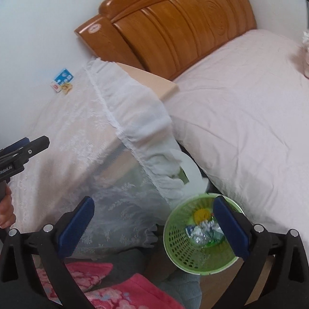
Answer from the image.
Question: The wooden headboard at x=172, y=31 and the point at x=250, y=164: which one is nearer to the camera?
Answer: point at x=250, y=164

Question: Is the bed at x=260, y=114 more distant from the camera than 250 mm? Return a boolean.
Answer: true

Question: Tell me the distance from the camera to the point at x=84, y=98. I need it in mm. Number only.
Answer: 391

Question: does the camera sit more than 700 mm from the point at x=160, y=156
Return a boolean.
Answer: false

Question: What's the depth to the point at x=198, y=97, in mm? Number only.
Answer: 602

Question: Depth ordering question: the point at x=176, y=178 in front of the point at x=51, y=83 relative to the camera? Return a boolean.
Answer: true

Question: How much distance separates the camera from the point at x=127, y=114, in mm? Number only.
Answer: 255

